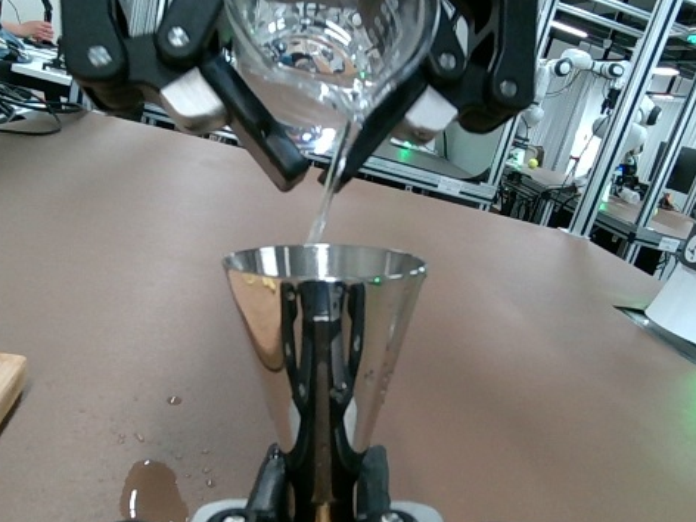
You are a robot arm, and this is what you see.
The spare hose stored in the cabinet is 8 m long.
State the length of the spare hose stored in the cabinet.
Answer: The spare hose is 8 m long.
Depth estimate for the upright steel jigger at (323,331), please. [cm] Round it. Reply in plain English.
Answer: Depth: 11 cm.
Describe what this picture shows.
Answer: A black robotic gripper tilts a clear glass container to pour liquid into a shiny metal jigger above a brown table, with robot arms and metal frames in the background.
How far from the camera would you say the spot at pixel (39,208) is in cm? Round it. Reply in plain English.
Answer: That's 58 cm.
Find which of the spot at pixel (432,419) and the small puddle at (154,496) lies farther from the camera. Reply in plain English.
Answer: The spot at pixel (432,419) is further.
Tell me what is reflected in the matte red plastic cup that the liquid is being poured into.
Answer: The cup isn't matte red plastic; it is shiny silver metal, and it reflects dark gripper parts.
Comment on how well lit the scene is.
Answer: Well lit, with bright indoor lighting.
